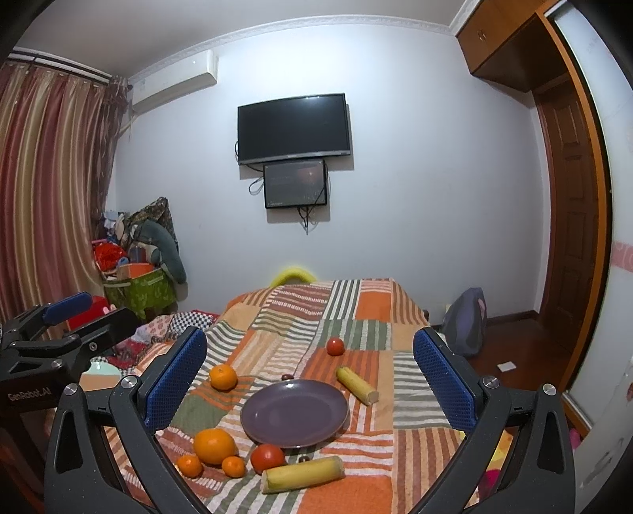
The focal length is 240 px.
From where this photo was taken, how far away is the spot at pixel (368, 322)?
About 27.7 in.
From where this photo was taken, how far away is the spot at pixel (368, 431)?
About 13.2 in.
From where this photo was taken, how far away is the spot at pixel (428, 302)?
About 62.5 in.
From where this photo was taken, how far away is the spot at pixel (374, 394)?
About 15.9 in.
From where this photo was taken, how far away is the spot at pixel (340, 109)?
About 52.0 in.
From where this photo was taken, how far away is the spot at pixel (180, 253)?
About 68.0 in.
